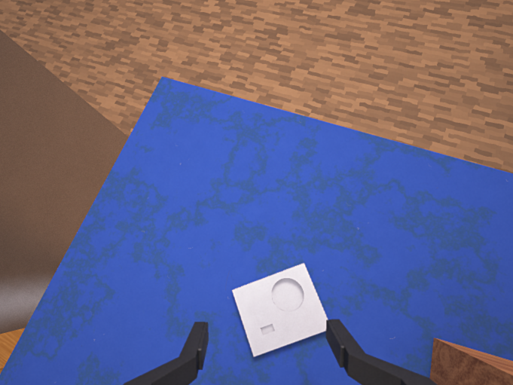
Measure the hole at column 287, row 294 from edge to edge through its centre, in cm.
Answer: 3 cm
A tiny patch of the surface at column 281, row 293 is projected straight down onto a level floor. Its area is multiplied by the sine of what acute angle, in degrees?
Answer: 90 degrees
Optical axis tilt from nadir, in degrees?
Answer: 17 degrees
